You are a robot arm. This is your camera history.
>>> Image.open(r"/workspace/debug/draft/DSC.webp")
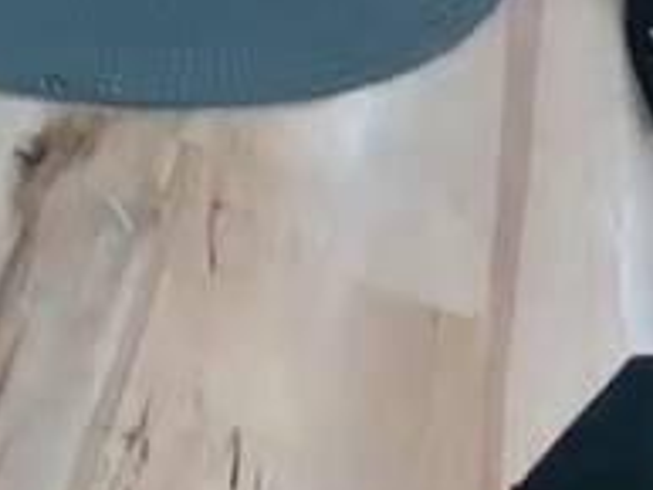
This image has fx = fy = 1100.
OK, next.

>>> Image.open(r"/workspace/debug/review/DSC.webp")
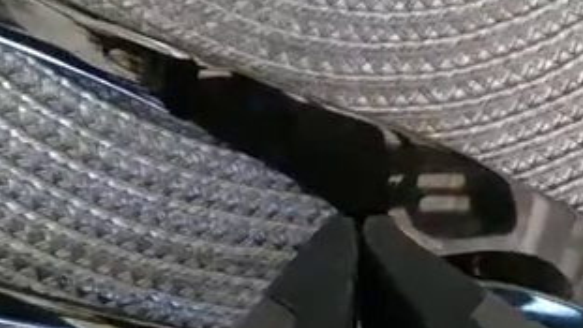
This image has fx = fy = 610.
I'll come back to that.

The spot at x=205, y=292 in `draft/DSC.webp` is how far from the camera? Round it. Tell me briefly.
29 centimeters, roughly.

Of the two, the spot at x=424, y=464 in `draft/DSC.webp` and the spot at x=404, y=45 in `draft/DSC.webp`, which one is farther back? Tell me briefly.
That would be the spot at x=404, y=45 in `draft/DSC.webp`.

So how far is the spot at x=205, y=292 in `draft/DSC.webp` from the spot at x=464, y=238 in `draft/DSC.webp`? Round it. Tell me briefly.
Close to 8 centimeters.

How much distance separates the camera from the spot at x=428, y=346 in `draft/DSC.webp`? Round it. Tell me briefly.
Roughly 30 centimeters from the viewpoint.

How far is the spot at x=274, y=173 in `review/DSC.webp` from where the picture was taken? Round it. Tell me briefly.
About 11 centimeters from the camera.

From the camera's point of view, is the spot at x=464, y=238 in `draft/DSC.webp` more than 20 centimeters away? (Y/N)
Y

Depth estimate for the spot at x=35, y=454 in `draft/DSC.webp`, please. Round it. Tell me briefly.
About 25 centimeters from the camera.

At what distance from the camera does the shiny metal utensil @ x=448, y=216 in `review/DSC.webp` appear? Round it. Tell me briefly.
12 centimeters, roughly.

